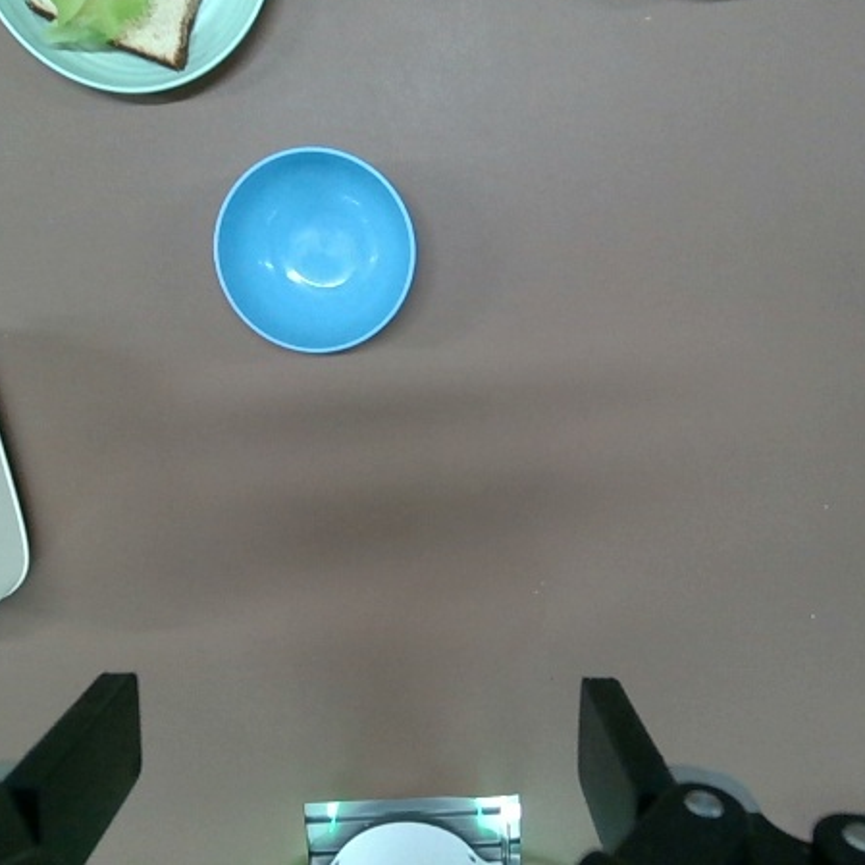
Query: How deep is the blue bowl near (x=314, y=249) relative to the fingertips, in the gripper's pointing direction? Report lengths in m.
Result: 0.386m
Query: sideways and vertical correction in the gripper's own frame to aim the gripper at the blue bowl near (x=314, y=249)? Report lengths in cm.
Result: 5.9cm to the left; 14.5cm up
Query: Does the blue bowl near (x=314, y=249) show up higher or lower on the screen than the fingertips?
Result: higher
